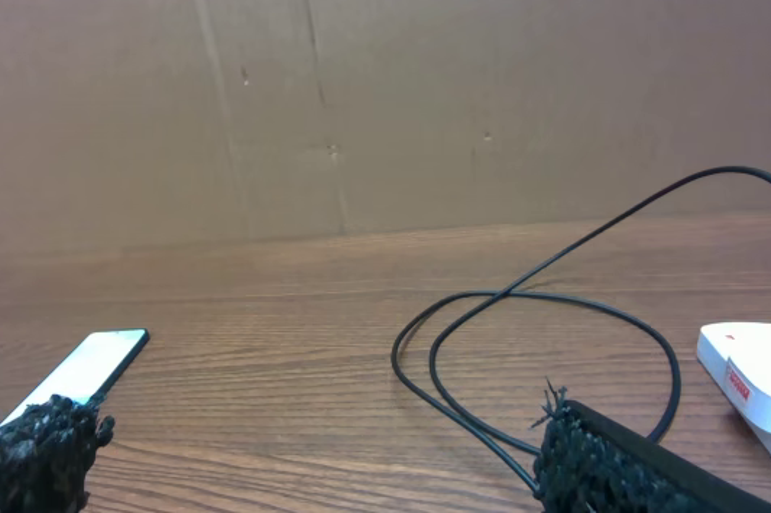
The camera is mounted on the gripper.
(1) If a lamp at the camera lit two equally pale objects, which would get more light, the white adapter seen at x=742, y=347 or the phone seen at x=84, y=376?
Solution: the white adapter
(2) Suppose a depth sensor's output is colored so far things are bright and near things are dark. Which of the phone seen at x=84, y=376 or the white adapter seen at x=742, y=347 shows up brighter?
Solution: the phone
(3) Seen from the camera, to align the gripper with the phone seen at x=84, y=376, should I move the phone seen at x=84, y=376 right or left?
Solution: right
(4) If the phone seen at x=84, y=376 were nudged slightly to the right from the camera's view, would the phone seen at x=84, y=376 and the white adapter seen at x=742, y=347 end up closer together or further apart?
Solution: closer together
